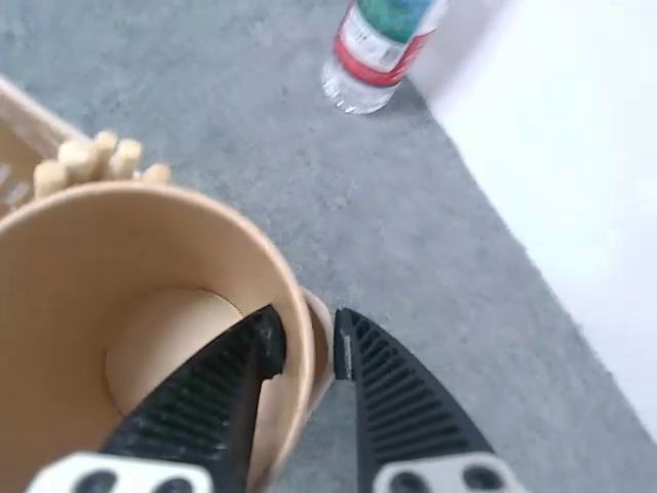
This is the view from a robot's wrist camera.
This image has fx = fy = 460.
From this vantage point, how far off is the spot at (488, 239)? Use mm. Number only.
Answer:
402
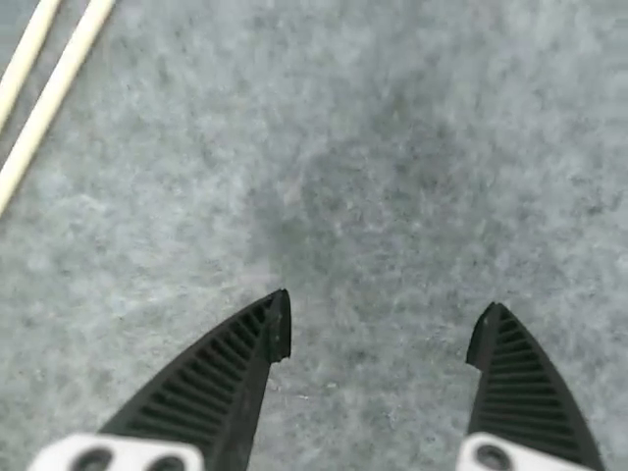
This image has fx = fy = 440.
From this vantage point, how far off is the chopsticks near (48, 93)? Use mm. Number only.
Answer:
150
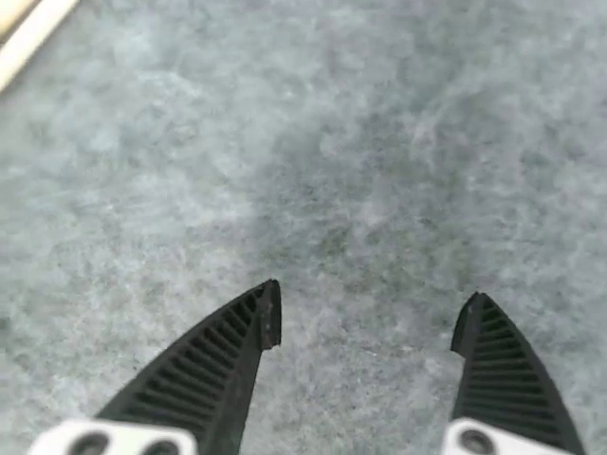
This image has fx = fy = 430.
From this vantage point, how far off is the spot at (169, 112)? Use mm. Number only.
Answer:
121
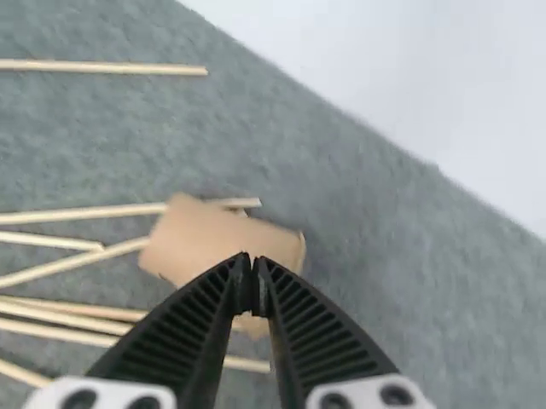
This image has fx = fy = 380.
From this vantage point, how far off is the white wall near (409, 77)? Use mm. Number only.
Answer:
308
